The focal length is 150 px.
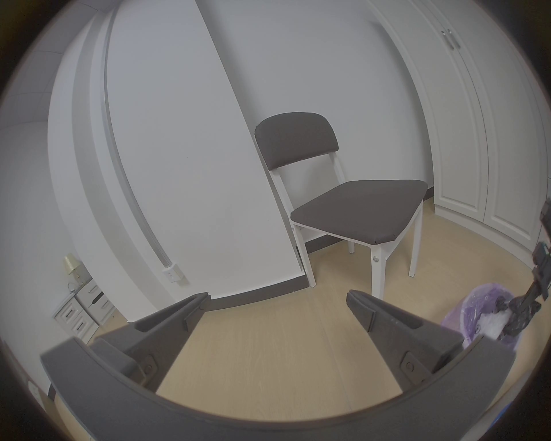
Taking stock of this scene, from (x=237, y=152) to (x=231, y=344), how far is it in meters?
0.82

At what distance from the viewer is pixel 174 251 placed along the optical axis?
645 mm

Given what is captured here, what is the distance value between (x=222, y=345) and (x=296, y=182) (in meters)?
0.93

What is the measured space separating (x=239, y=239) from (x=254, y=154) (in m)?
0.35

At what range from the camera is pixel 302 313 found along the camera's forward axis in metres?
0.60

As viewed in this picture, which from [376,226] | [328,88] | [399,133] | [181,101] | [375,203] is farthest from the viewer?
[399,133]

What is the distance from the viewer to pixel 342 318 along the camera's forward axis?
505 millimetres

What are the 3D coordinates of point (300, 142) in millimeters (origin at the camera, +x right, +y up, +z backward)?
(103, 305, -530)

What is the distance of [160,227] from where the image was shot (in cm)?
60.0

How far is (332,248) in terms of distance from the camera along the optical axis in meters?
0.94

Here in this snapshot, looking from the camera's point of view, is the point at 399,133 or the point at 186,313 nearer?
the point at 186,313

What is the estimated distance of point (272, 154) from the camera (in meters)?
0.49

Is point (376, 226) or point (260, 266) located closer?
point (376, 226)

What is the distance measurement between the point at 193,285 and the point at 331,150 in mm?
982

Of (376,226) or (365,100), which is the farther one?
(365,100)

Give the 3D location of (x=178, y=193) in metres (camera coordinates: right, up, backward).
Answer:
(-0.403, 0.116, -0.554)

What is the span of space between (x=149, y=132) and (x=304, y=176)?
2.662ft

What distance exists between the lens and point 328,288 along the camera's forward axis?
67.0 cm

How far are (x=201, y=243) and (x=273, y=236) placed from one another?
0.33m

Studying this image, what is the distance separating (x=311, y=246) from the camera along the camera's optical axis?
97.1 centimetres

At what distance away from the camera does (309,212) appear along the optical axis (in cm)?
48.0

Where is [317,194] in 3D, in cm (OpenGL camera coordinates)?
(25.9, 16.0, -86.3)

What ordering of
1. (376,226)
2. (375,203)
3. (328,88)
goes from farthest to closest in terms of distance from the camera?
1. (328,88)
2. (375,203)
3. (376,226)
